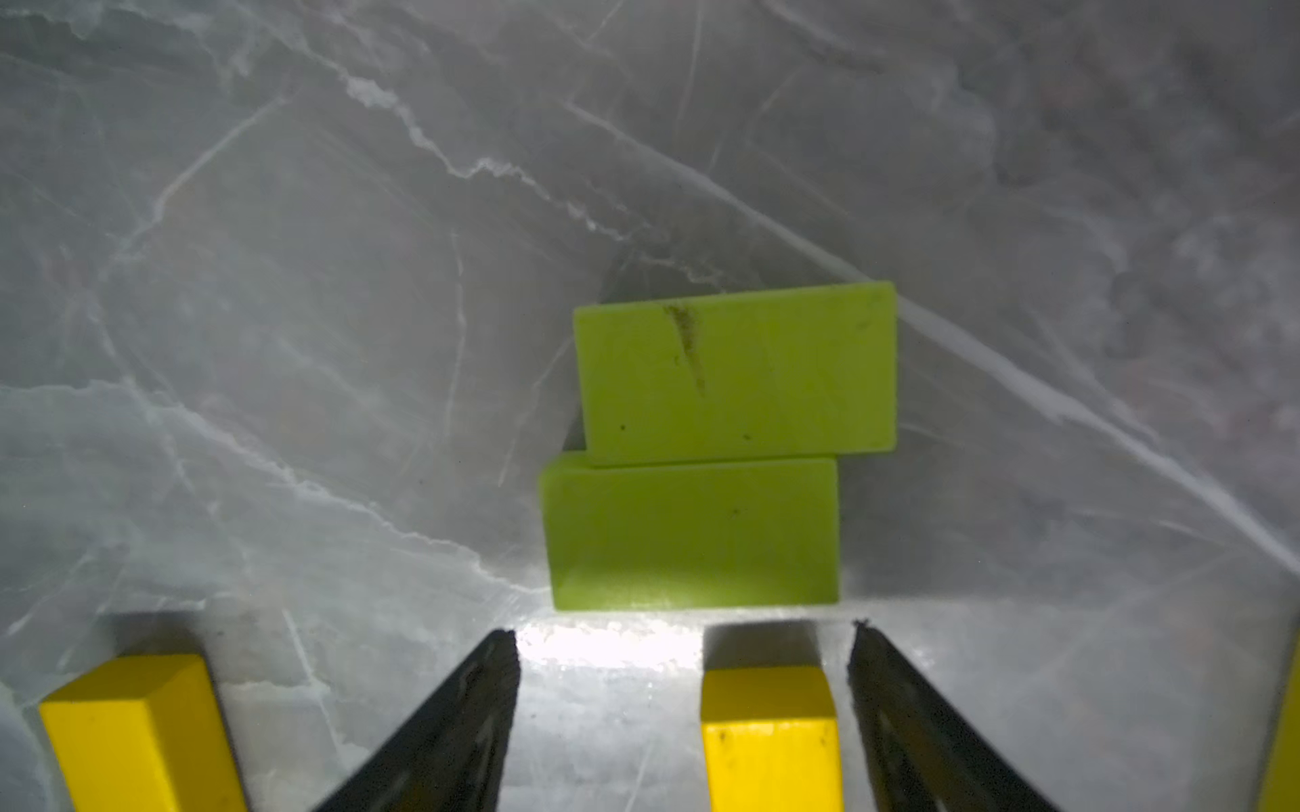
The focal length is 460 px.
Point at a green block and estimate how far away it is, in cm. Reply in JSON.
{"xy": [738, 376], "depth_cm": 8.7}
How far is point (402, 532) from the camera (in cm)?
11.4
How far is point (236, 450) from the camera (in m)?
0.114
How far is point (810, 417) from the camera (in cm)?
8.7
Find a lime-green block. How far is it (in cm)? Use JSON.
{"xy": [706, 534], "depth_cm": 9.1}
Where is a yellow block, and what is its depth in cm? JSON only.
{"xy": [769, 729], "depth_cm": 9.9}
